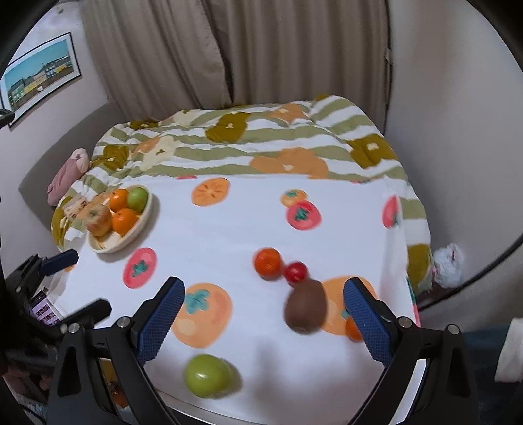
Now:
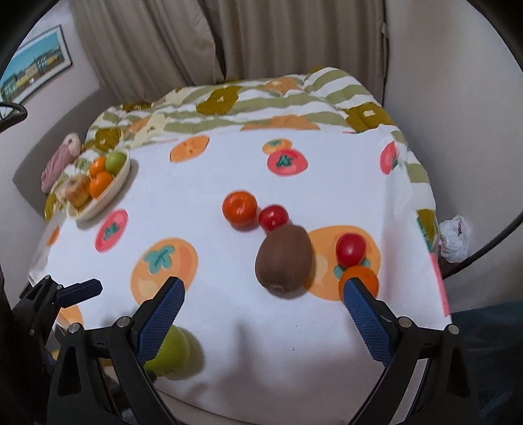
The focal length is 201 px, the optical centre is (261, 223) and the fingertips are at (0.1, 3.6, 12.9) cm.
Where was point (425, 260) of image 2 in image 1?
[409, 309]
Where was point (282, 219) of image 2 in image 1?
[303, 274]
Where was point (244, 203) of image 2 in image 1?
[273, 260]
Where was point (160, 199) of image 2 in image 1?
[189, 243]
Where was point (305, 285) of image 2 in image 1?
[320, 324]
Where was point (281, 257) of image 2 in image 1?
[305, 307]
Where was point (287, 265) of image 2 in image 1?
[309, 313]
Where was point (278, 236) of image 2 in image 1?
[302, 290]
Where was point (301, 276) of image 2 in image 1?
[319, 320]
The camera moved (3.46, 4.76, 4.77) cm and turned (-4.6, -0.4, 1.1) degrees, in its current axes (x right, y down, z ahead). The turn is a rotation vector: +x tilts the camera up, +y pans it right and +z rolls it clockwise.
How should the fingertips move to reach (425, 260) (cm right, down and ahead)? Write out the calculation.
Match in image 1: (409, 309)
Lens distortion: too large to triangulate
Estimated depth ≈ 11.2 cm
Right of the camera ≈ 12.4 cm
Down from the camera ≈ 2.8 cm
From the fingertips = (right, down, depth) - fingertips = (12.4, 2.8, 11.2) - (0.1, 3.6, 12.9) = (12.3, -0.8, -1.7) cm
Would the fingertips close on that exact spot? no
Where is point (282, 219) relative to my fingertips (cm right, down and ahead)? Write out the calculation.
Match in image 1: (303, 274)
Lens distortion: too large to triangulate
Estimated depth ≈ 19.7 cm
Right of the camera = (x - centre x) * depth / focal length = (282 - 261) * 19.7 / 201 = 2.1 cm
Down from the camera = (y - centre y) * depth / focal length = (219 - 223) * 19.7 / 201 = -0.4 cm
From the fingertips = (right, down, depth) - fingertips = (2.1, -0.4, 19.7) - (0.1, 3.6, 12.9) = (2.0, -4.0, 6.8) cm
Would the fingertips close on that exact spot? no
